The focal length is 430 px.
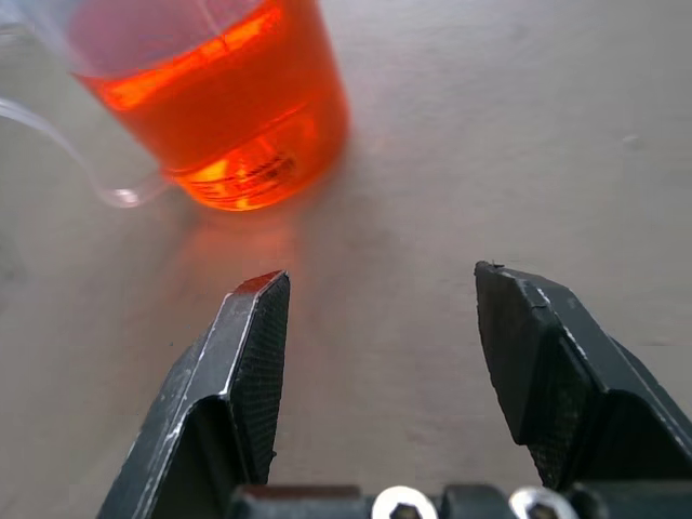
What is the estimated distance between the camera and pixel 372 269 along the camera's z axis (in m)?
0.15

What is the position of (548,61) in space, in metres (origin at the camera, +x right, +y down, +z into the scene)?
(0.090, -0.085, 0.181)

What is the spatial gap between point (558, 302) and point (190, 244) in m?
0.15

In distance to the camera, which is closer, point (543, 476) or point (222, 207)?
point (543, 476)

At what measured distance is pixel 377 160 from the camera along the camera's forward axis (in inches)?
7.10

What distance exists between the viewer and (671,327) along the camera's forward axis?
4.58 inches

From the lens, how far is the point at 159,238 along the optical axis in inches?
7.58

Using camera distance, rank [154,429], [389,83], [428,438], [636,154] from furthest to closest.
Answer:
[389,83] → [636,154] → [428,438] → [154,429]

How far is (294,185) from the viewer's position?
0.18m

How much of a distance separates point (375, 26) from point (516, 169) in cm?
11.8

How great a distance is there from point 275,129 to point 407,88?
0.07 meters

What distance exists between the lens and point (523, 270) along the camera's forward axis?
5.46 inches

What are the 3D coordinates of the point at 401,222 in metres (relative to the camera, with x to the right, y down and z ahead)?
(0.024, -0.015, 0.162)

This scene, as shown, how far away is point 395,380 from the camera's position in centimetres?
12.4

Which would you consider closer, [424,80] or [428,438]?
[428,438]

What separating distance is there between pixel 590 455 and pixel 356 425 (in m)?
0.07

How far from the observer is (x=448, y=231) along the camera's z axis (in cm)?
15.4

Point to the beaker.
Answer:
(215, 98)
